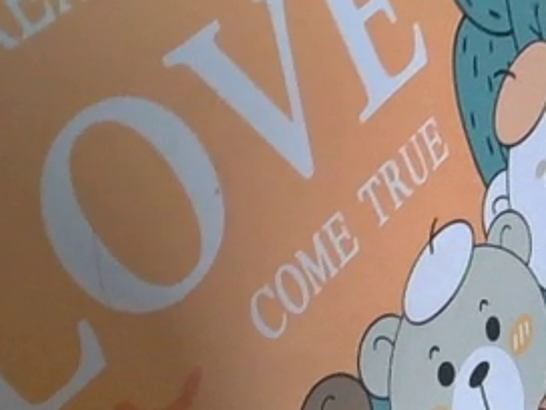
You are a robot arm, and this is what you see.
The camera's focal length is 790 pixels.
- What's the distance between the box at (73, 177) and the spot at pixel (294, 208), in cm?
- 3.2 centimetres
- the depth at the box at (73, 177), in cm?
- 8.7 centimetres
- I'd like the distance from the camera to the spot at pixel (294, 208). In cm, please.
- 10.7 centimetres
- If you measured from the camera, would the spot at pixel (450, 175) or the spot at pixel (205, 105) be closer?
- The spot at pixel (205, 105)
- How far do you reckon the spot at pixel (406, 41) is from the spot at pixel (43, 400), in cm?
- 7.3 centimetres
